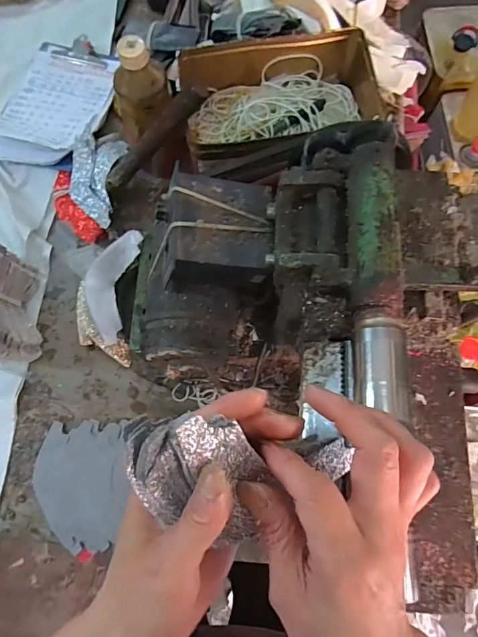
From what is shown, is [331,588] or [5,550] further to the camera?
[5,550]

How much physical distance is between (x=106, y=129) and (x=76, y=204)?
0.463 ft

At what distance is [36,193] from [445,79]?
3.450ft

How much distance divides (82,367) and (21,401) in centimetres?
8.6

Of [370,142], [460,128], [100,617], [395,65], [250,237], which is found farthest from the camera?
[460,128]

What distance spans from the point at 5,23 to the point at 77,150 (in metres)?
0.315

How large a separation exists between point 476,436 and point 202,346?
71.1cm

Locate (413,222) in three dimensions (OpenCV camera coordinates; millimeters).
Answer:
(146, -80, 359)

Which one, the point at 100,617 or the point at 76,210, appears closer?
the point at 100,617

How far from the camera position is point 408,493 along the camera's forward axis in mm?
205

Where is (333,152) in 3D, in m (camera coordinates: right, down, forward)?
(0.074, -0.130, 0.335)

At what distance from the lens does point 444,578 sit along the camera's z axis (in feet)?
0.951

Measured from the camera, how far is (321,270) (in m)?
0.312

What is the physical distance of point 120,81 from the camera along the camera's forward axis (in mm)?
496

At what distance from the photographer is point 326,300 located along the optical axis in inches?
13.36

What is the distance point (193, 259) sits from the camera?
352mm

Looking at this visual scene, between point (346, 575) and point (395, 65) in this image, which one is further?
point (395, 65)

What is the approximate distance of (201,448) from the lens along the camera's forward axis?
189 mm

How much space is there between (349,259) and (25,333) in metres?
0.411

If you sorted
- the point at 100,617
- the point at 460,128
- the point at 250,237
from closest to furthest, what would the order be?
the point at 100,617 < the point at 250,237 < the point at 460,128

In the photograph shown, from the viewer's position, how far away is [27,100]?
0.644 meters

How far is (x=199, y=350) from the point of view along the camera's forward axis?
392 millimetres

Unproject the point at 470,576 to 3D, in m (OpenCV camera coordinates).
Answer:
(0.156, 0.175, 0.290)
